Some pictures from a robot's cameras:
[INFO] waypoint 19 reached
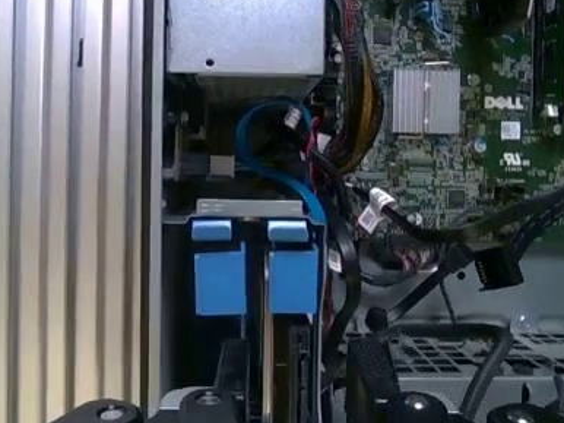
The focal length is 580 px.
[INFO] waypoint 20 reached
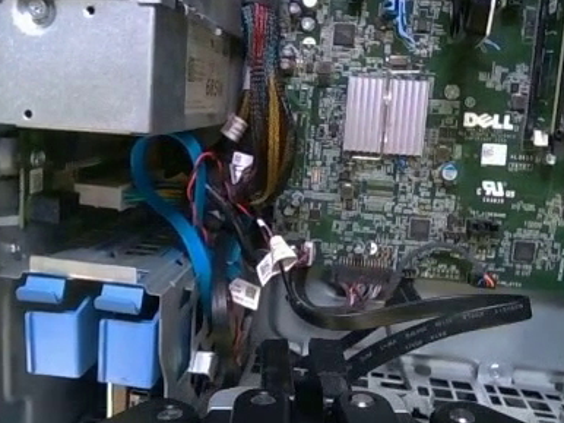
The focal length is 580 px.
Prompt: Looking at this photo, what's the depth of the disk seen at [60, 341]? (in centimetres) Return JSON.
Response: {"value_cm": 22.2}

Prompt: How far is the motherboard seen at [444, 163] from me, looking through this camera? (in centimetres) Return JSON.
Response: {"value_cm": 32.4}

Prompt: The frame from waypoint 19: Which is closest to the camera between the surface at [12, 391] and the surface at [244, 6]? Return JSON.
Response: {"value": "surface at [244, 6]"}

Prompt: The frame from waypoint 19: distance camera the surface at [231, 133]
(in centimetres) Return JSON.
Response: {"value_cm": 30.4}

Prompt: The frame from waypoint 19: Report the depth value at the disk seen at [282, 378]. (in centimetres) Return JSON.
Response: {"value_cm": 25.0}

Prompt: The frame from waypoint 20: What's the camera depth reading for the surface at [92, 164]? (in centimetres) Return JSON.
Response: {"value_cm": 26.6}

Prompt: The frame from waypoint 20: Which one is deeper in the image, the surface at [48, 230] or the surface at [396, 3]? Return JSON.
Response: {"value": "surface at [396, 3]"}

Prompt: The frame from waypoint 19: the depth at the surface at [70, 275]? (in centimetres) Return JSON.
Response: {"value_cm": 38.9}

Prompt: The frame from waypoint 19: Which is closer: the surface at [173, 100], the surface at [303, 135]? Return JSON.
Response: {"value": "surface at [173, 100]"}

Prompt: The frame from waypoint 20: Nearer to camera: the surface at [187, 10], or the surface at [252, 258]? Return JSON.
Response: {"value": "surface at [187, 10]"}

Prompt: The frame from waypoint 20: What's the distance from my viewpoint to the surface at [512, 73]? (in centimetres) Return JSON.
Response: {"value_cm": 31.1}

